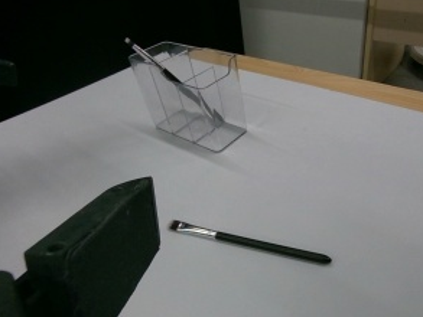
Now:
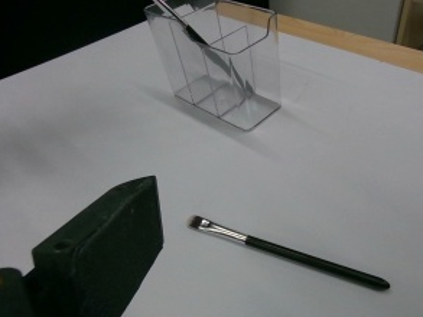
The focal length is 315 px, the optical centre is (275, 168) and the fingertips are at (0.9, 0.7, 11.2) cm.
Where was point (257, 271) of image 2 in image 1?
[226, 259]
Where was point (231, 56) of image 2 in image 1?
[200, 91]
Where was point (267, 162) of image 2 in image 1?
[235, 175]
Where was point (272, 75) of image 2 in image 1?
[237, 106]
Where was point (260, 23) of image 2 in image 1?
[225, 64]
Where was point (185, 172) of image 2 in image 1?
[165, 187]
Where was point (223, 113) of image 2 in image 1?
[197, 139]
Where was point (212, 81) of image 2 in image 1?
[188, 114]
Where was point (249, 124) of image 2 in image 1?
[219, 146]
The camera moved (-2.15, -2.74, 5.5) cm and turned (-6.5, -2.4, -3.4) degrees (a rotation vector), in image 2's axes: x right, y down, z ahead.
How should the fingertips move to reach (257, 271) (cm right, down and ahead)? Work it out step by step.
Same point in image 1: (226, 259)
Lens distortion: small
Without the rotation = (226, 259) rotated by (6.5, 2.4, 3.4) degrees = (236, 218)
Parallax in y = 218 - 271 = -53 px
Pixels from centre = 218 - 168 = 50 px
Depth = (focal length × move down - pixels from centre × move ahead) / parallax = (315 × (-2.74) - 50 × 5.5) / (-53) = (-863.1 - 275) / (-53) = -1138.1 / (-53) = 21.5 cm
Right of the camera = (x - centre x) × depth / focal length = (257 - 275) × 21.5 / 315 = -1.2 cm
Down from the camera = (y - centre y) × depth / focal length = (271 - 168) × 21.5 / 315 = 7.0 cm
From the fingertips = (right, down, depth) - fingertips = (-1.2, 7.0, 21.5) - (0.9, 0.7, 11.2) = (-2.1, 6.3, 10.3) cm
Is that point where the fingertips would close? no
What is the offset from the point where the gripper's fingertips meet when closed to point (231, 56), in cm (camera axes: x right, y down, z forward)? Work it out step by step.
Same point in image 1: (200, 91)
Lens distortion: small
Without the rotation = (200, 91) rotated by (6.5, 2.4, 3.4) degrees = (217, 49)
Parallax in x = 217 - 231 = -14 px
Pixels from centre = 217 - 275 = -58 px
Depth = (focal length × move right - pixels from centre × move ahead) / parallax = (315 × (-2.15) - (-58) × 5.5) / (-14) = (-677.25 - (-319)) / (-14) = -358.25 / (-14) = 25.6 cm
Right of the camera = (x - centre x) × depth / focal length = (231 - 275) × 25.6 / 315 = -3.6 cm
Down from the camera = (y - centre y) × depth / focal length = (56 - 168) × 25.6 / 315 = -9.1 cm
From the fingertips = (right, down, depth) - fingertips = (-3.6, -9.1, 25.6) - (0.9, 0.7, 11.2) = (-4.5, -9.8, 14.4) cm
Is that point where the fingertips would close? no
